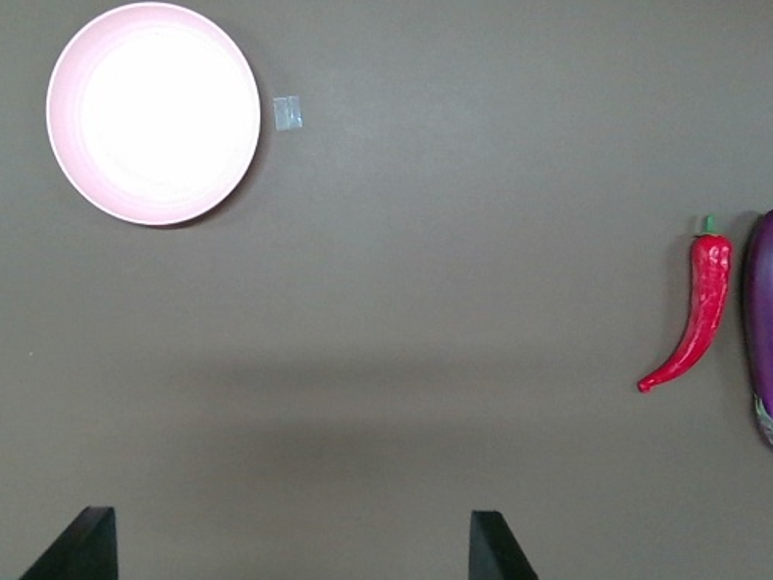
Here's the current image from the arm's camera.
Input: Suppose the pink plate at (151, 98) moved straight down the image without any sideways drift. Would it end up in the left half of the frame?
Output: yes
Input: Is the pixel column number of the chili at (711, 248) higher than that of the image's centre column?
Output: yes
